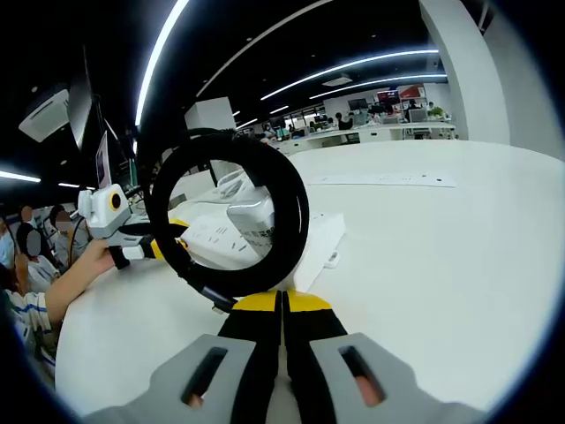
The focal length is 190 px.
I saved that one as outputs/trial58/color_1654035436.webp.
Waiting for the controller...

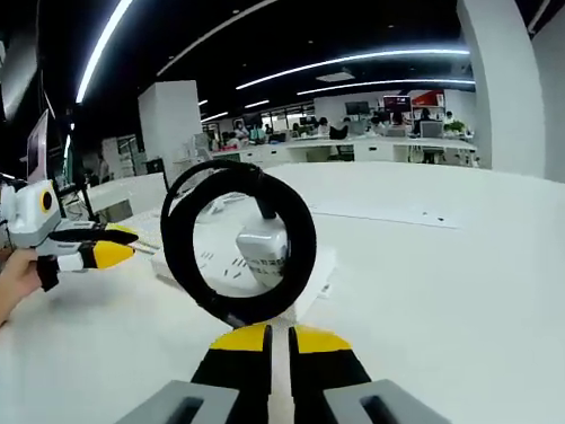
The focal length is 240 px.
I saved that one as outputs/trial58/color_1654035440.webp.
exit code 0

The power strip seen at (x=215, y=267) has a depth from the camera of 0.2 m.
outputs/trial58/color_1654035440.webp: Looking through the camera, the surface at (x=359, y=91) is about 5.1 m away.
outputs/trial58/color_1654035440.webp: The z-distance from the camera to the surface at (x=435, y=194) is 0.4 m.
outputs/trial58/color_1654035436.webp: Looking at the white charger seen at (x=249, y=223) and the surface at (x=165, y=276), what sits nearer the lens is the white charger seen at (x=249, y=223).
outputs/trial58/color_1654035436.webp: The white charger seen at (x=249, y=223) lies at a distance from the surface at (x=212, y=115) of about 5.7 m.
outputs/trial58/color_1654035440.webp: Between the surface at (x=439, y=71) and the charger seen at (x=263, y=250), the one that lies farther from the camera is the surface at (x=439, y=71).
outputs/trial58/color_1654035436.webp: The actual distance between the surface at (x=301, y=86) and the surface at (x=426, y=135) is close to 3.8 m.
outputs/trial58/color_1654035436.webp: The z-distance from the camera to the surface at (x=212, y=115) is 4.6 m.
